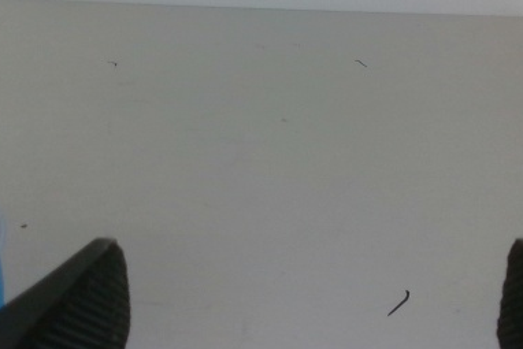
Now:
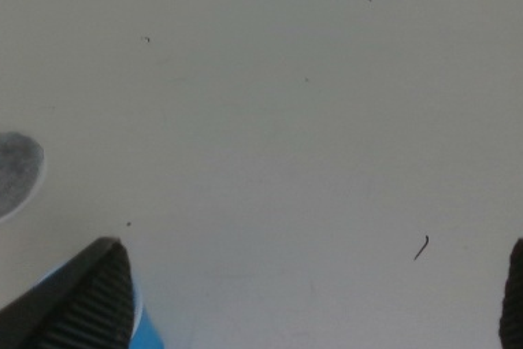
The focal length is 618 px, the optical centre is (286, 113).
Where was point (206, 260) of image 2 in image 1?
hidden
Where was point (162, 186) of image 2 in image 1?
[82, 193]
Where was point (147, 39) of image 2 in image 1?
[114, 62]
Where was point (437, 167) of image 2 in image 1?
[426, 221]
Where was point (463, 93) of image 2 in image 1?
[462, 156]
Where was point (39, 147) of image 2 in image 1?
out of view
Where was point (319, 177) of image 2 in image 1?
[279, 210]
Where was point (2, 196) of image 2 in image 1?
out of view
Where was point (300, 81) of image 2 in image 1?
[275, 120]
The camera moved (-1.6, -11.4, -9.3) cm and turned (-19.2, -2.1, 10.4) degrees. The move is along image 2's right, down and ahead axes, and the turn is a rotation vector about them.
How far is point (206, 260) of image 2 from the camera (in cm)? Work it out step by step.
Match in image 1: hidden, so can't triangulate
Estimated depth ≈ 43.1 cm
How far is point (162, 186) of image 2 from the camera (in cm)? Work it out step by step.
Match in image 1: (82, 193)
Lens distortion: small
Corrected for the turn = (82, 193) rotated by (19.2, 2.1, -10.4) degrees = (105, 19)
Disparity in y = 19 - 186 = -167 px
Pixels from centre = 19 - 113 = -94 px
Depth = (focal length * move down - pixels from centre * move ahead) / disparity = (618 * (-11.4) - (-94) * (-9.3)) / (-167) = (-7045.2 - 874.2) / (-167) = -7919.4 / (-167) = 47.4 cm
